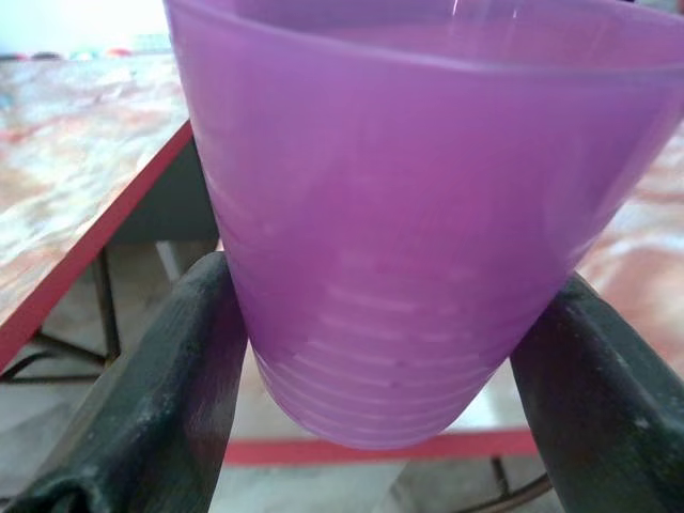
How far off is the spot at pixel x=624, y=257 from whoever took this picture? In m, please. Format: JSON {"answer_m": 0.219}
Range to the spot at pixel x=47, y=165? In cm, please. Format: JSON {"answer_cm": 38.6}
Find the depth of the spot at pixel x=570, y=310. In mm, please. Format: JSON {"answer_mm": 70}
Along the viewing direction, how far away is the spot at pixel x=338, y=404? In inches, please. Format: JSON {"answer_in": 3.0}
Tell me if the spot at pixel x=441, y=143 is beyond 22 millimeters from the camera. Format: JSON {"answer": true}
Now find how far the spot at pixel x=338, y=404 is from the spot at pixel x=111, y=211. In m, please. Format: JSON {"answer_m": 0.307}
